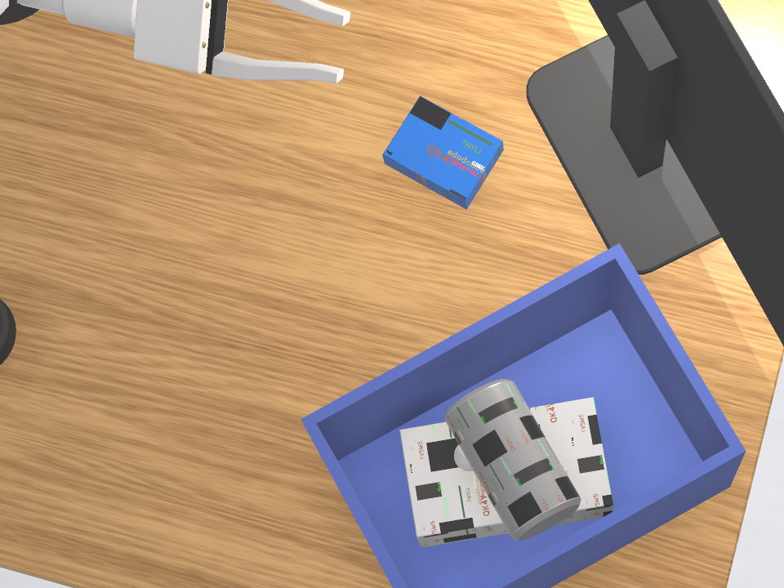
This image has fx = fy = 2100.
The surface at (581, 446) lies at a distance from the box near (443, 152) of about 1 foot.
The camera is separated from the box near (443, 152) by 6 feet.
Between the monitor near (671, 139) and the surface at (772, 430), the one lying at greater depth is the surface at (772, 430).
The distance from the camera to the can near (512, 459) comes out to 6 feet.
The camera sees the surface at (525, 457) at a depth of 6 feet.
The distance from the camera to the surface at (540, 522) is 6 feet.
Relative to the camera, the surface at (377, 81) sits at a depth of 6 feet.
